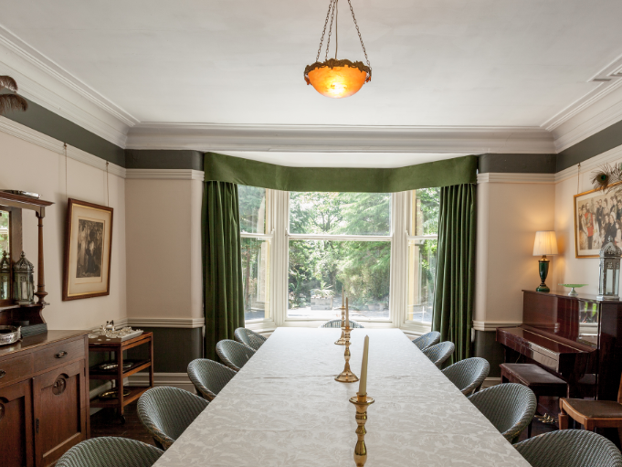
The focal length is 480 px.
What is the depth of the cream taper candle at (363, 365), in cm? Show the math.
Opposite edges: (364, 337), (362, 395)
Real span ~ 13.8 cm
Span in the image = sqrt((364 - 362)**2 + (395 - 337)**2) = 58 px
Distance = focal length * real span / span in the image = 480 * 13.8 / 58 = 114.2 cm
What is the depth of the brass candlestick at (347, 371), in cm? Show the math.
Opposite edges: (341, 327), (350, 382)
Real span ~ 27.1 cm
Span in the image = sqrt((350 - 341)**2 + (382 - 327)**2) = 56 px
Distance = focal length * real span / span in the image = 480 * 27.1 / 56 = 232.3 cm
